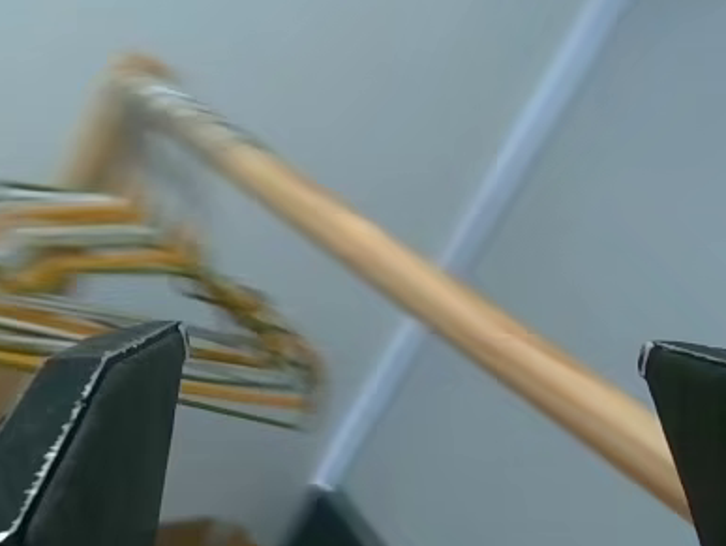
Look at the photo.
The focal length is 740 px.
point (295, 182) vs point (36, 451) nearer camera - point (36, 451)
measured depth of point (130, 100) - 0.501m
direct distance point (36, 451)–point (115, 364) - 0.015m
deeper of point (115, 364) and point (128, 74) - point (128, 74)
